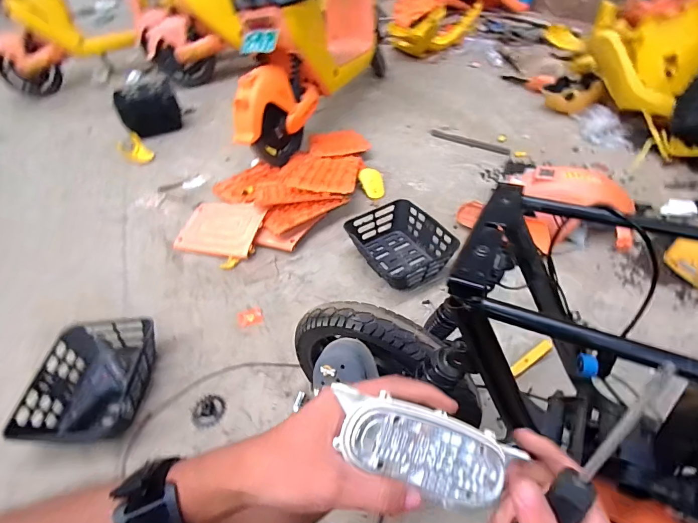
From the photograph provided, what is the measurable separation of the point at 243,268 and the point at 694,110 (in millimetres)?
1812

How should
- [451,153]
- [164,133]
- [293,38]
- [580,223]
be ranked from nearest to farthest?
[580,223] < [293,38] < [451,153] < [164,133]

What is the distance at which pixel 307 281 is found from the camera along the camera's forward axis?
1.256m

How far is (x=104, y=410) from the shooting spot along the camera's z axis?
3.105ft

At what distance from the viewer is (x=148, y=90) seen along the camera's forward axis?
2090 mm

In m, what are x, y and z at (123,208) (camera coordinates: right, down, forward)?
(-0.969, -0.227, 1.615)

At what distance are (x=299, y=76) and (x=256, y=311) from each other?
42.61 inches

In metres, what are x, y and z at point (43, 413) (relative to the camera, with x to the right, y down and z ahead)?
(-0.763, 0.380, 0.940)

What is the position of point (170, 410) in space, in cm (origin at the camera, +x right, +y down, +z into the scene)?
(-46.1, 38.6, 97.1)

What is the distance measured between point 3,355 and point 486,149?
79.47 inches

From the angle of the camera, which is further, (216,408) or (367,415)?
(216,408)

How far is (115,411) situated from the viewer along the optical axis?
0.937 metres

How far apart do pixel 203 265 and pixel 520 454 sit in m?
1.256

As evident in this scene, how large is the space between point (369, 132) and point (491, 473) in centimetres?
184.5

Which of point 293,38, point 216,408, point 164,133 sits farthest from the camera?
point 164,133

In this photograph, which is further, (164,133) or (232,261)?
(164,133)

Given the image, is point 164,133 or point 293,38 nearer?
point 293,38

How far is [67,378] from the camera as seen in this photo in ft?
3.326

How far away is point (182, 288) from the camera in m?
1.299

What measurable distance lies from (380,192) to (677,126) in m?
1.221

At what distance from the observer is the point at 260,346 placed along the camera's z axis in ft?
3.514

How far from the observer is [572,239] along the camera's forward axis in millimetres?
1255

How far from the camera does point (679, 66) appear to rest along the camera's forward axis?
1679 millimetres
